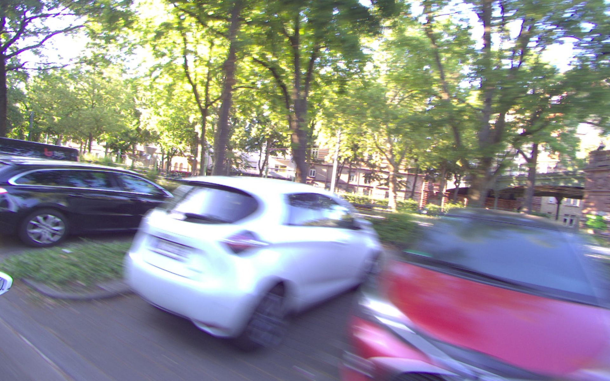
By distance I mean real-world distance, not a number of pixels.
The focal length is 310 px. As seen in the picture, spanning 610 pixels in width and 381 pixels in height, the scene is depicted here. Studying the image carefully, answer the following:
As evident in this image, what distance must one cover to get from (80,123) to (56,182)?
27.9 meters

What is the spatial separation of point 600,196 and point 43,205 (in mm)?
35891

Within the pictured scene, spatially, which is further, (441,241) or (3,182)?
(3,182)

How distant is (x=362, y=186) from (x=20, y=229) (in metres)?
53.3

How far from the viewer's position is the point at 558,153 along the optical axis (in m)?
22.3

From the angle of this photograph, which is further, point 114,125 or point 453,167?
point 453,167

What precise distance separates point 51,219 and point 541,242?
712cm

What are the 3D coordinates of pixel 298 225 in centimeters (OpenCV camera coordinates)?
(-9, 27, 329)

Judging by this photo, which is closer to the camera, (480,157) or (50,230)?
(50,230)

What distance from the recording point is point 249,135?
51.3m

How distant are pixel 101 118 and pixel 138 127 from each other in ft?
84.3

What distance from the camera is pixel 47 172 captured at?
5533mm

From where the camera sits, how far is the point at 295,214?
10.7ft

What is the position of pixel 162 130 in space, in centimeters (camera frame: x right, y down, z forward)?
(-1781, -820, 3890)

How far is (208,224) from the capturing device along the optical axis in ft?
8.96

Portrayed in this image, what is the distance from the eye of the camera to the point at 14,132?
43387 millimetres

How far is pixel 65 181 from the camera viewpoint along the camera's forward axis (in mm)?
5713

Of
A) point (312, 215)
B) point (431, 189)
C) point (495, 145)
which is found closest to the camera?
point (312, 215)

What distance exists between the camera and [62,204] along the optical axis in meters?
5.64

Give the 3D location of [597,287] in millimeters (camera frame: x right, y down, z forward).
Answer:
(2010, 590, 2165)

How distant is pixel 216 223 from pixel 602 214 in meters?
34.4

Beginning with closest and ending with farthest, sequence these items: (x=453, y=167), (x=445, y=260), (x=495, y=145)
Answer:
1. (x=445, y=260)
2. (x=495, y=145)
3. (x=453, y=167)

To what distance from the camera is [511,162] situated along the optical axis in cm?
1181
